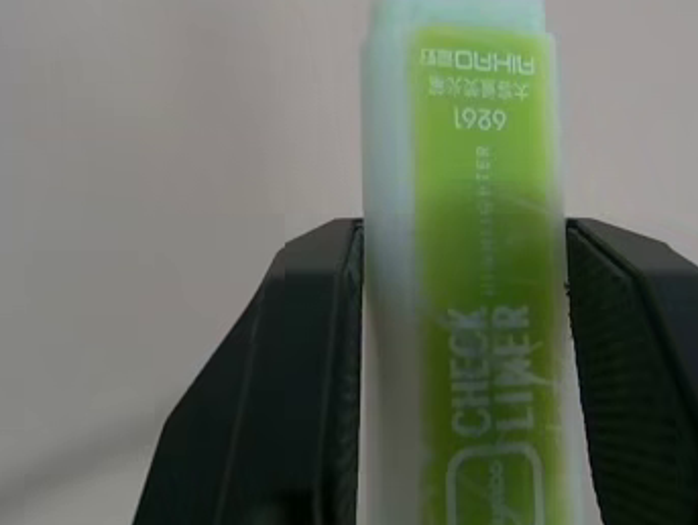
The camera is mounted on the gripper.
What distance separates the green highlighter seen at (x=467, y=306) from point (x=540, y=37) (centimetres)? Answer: Close to 3.8 cm.
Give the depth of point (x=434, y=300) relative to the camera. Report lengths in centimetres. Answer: It's 9.1 cm away.
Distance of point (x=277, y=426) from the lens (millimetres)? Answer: Roughly 66 mm.
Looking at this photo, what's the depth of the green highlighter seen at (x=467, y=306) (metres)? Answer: Somewhere near 0.092 m.
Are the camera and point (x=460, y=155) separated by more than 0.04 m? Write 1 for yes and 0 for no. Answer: 1
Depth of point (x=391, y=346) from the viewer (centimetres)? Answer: It's 9.2 cm away.
